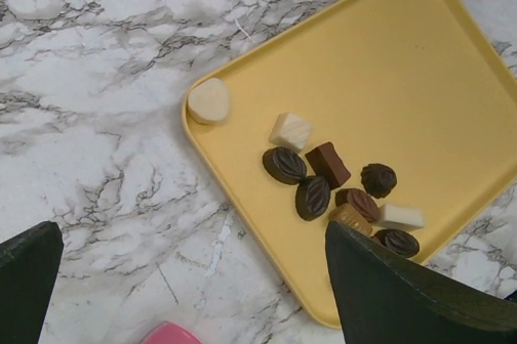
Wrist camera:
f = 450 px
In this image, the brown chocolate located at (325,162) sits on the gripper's right.
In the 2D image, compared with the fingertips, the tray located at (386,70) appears higher.
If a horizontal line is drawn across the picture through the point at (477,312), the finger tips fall above it.
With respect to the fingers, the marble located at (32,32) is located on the left.
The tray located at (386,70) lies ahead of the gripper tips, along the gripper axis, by 24.5 centimetres.
